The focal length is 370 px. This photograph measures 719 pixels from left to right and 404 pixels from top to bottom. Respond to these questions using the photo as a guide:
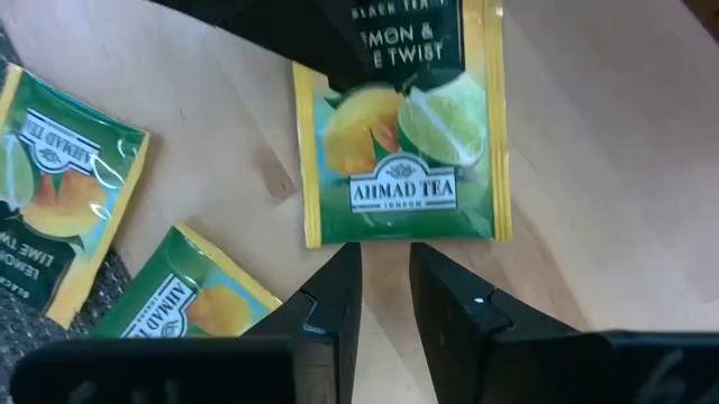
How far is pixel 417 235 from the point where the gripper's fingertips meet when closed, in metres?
0.012

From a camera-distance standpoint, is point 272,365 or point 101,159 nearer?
point 272,365

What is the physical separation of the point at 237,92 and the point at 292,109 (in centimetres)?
2.0

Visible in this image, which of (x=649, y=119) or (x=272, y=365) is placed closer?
(x=272, y=365)

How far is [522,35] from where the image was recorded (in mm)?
109

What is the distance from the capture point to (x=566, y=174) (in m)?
0.109

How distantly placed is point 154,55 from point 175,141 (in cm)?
3.1

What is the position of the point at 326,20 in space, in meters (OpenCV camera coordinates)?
(-0.007, -0.042, 0.085)

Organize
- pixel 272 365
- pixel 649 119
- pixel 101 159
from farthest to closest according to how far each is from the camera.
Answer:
pixel 101 159 > pixel 649 119 > pixel 272 365

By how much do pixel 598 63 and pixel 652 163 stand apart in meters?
0.033

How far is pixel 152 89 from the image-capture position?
12.6cm

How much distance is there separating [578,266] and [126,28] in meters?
0.169

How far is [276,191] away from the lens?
0.397 feet

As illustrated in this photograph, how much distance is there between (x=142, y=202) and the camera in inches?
5.03

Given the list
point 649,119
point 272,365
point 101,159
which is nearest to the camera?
point 272,365

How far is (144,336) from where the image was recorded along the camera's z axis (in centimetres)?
12.2

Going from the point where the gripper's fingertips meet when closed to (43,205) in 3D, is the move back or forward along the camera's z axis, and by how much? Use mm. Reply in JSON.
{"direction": "forward", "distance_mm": 19}

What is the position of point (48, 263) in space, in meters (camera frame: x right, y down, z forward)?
(-0.109, 0.022, 0.128)

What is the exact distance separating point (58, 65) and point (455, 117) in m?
0.142

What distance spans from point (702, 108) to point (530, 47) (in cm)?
5.1

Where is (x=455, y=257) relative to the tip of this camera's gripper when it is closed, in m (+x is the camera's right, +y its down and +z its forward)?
(0.020, -0.001, 0.005)

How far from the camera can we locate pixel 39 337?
13.4 centimetres

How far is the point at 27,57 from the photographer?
0.435 ft

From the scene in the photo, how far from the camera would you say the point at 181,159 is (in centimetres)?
12.5

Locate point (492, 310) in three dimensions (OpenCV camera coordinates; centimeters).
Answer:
(2.5, 2.0, 6.6)

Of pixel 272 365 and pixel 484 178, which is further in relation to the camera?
pixel 484 178

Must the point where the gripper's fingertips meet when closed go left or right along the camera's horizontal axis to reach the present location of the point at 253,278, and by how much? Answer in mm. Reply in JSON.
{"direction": "left", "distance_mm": 45}
